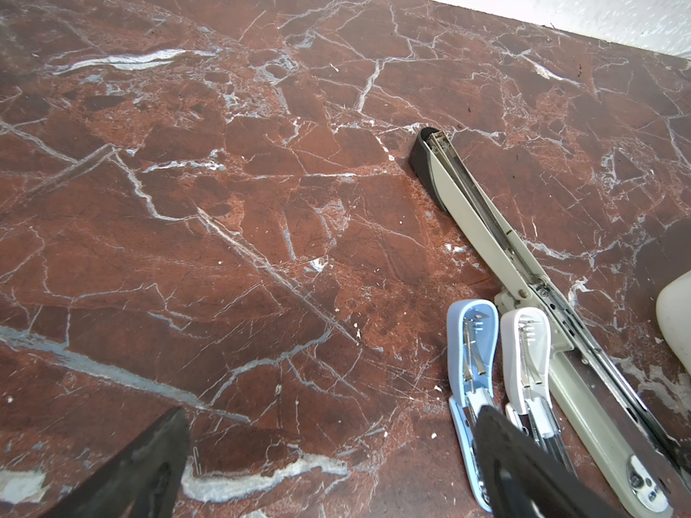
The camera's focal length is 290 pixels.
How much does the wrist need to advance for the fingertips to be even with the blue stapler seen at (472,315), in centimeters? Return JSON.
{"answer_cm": 7.3}

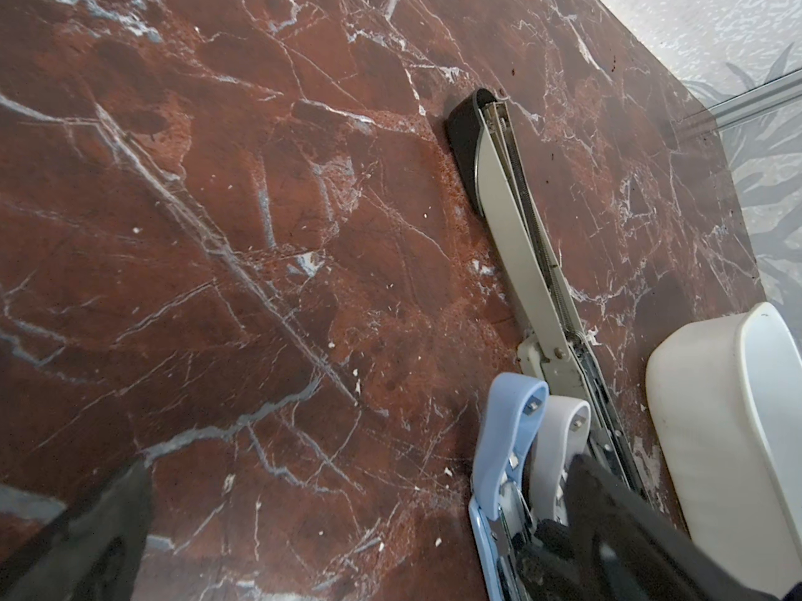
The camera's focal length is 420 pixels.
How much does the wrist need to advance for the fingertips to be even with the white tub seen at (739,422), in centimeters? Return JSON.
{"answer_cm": 11.9}

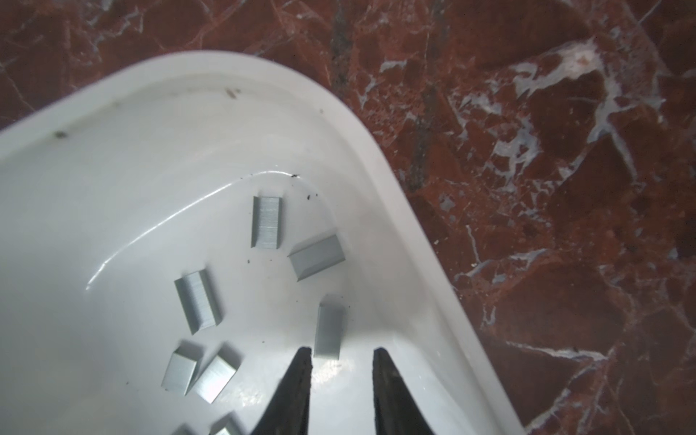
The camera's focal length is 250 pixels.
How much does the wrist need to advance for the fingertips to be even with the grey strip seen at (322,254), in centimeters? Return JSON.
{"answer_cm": 4.0}

